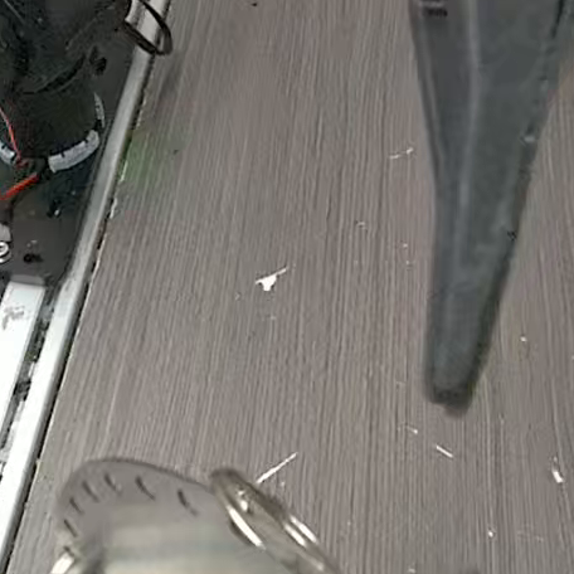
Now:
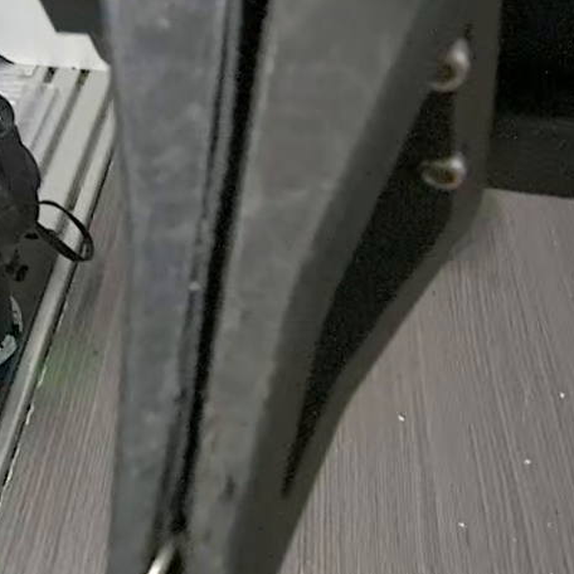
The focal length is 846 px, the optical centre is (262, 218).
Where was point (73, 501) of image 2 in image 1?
[158, 292]
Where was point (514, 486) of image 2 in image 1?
out of view
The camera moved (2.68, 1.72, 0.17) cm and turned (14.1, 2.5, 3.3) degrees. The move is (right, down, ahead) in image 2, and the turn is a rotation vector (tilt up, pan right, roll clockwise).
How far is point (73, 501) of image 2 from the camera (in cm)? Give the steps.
In image 1: (158, 292)
Lens distortion: small, but non-square pixels can throw off triangulation
Depth ≈ 44.9 cm
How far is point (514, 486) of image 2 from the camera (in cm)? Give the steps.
In image 1: out of view, so can't triangulate
Depth ≈ 46.3 cm
